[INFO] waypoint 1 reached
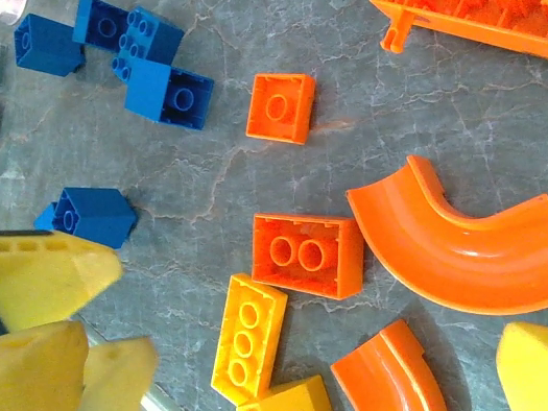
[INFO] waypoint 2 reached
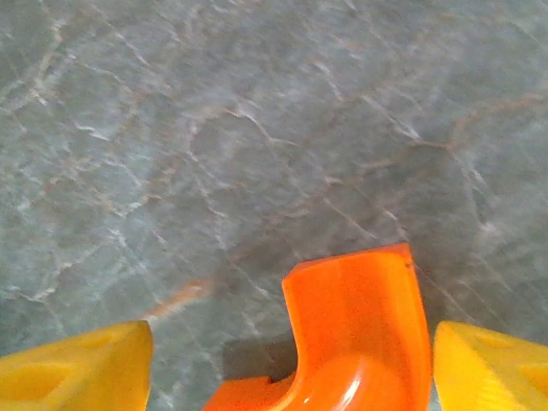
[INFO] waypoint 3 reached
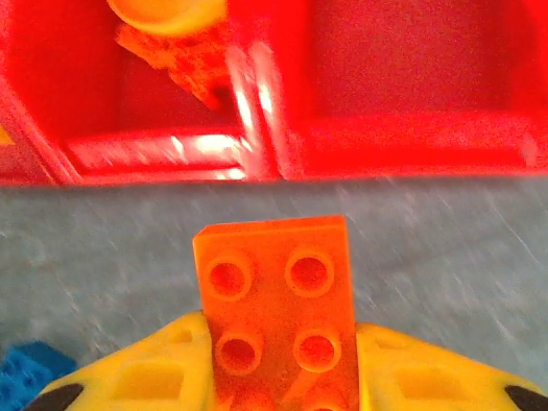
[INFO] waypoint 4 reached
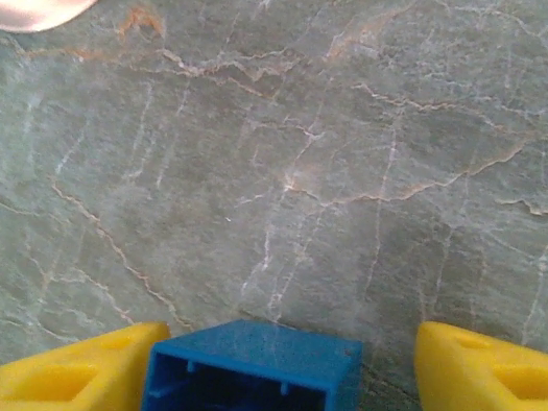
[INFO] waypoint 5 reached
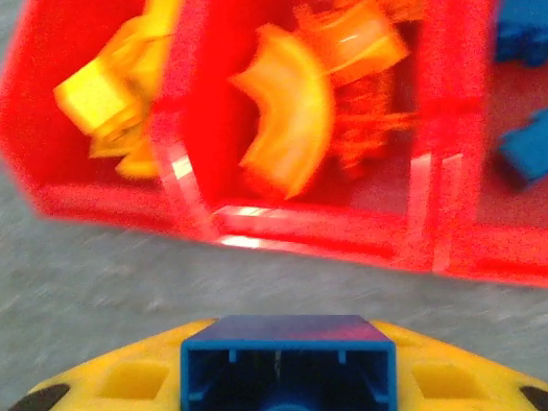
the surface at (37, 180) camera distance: 0.252 m
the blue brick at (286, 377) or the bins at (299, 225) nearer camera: the blue brick
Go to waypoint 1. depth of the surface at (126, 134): 0.306 m
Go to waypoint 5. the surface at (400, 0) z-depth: 0.199 m
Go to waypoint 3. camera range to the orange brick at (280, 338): 0.085 m
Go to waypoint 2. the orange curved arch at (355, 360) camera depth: 0.101 m
